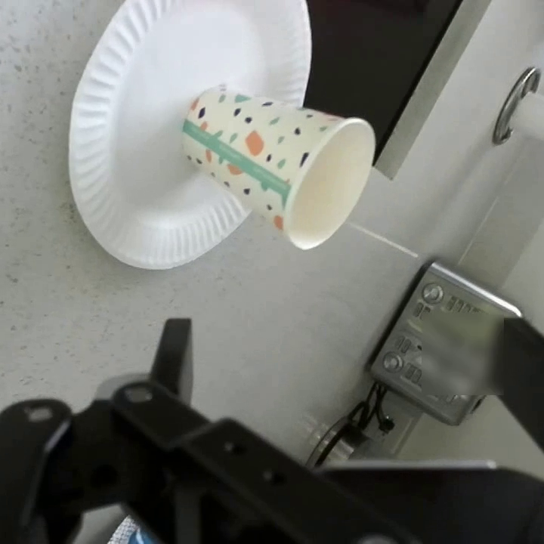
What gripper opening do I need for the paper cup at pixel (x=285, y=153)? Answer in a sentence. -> For the paper cup at pixel (x=285, y=153), the width is 7.1 cm.
